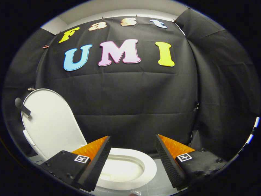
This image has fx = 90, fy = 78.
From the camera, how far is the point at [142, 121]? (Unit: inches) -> Around 27.7 inches
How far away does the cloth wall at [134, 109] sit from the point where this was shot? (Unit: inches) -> Around 27.5 inches
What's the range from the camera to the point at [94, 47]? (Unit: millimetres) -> Around 679 millimetres
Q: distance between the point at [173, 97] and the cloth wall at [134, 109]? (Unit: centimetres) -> Around 35.5 centimetres
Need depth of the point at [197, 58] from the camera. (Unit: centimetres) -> Around 63.5 centimetres
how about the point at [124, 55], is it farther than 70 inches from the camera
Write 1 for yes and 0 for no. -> 0
